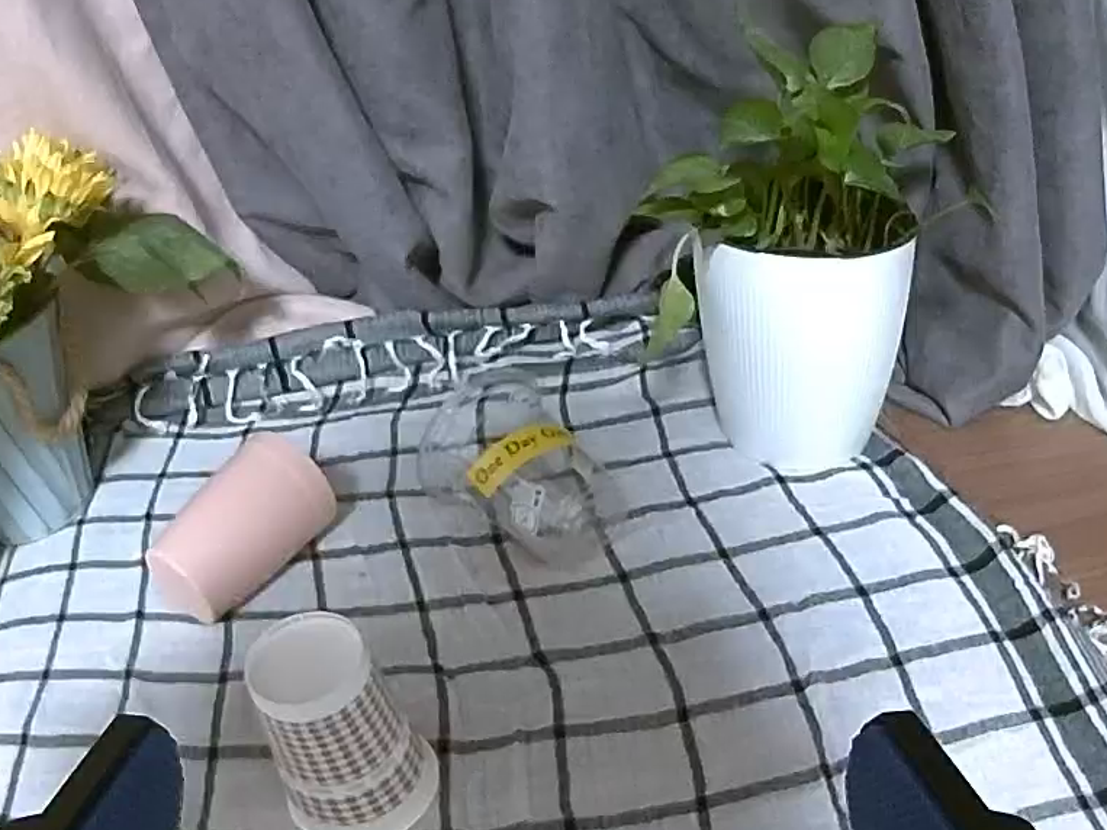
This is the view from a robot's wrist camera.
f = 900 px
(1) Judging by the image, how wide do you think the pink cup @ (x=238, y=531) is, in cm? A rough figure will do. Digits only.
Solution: 7
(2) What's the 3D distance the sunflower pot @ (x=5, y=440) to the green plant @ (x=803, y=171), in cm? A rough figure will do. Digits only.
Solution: 54
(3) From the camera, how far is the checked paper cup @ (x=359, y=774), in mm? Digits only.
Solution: 361
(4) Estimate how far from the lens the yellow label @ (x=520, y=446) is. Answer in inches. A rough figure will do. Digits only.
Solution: 20
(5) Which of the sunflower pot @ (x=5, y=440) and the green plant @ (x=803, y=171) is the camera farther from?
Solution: sunflower pot
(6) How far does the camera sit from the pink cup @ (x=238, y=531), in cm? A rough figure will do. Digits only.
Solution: 51
